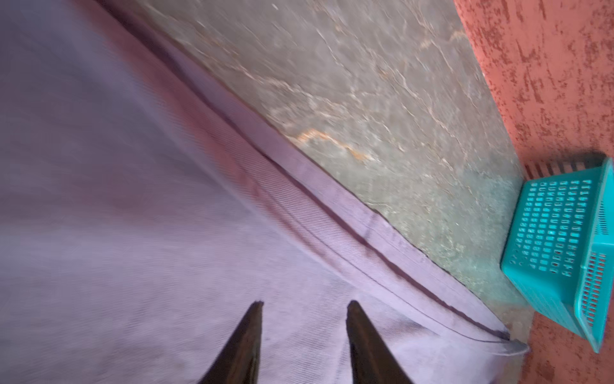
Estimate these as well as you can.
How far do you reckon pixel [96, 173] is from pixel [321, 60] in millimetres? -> The real-world distance between pixel [96, 173] and pixel [321, 60] is approximately 172 mm.
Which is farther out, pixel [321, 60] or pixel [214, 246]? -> Comparing how far pixel [321, 60] and pixel [214, 246] are from the camera, the farther is pixel [321, 60].
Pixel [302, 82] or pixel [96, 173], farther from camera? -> As for pixel [302, 82] and pixel [96, 173], the farther away is pixel [302, 82].
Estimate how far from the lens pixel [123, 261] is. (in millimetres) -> Relative to the camera, pixel [123, 261] sits at a depth of 124 mm.
